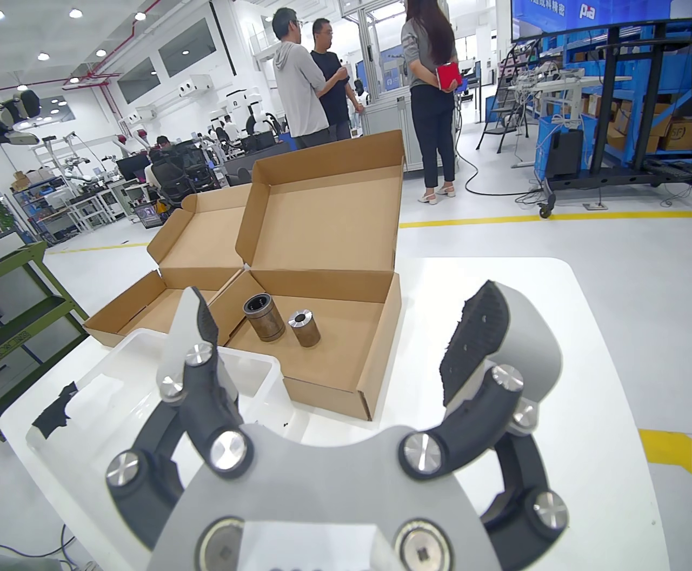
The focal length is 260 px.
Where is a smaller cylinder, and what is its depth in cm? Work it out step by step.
Location: (304, 326)
Edges: (296, 311), (315, 345)
Apparent size = sqrt((315 - 296)^2 + (345 - 311)^2) = 39 px
True size ≈ 6.2 cm
Depth = focal length * true size / apparent size = 260 * 6.2 / 39 = 41.3 cm
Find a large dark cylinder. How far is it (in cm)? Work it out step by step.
Location: (262, 320)
Edges: (254, 296), (274, 340)
Apparent size = sqrt((274 - 254)^2 + (340 - 296)^2) = 48 px
True size ≈ 8.4 cm
Depth = focal length * true size / apparent size = 260 * 8.4 / 48 = 45.5 cm
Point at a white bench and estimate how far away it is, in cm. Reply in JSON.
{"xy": [425, 311], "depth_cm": 42.3}
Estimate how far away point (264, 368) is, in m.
0.305
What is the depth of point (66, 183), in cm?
441.1
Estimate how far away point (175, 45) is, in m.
4.916
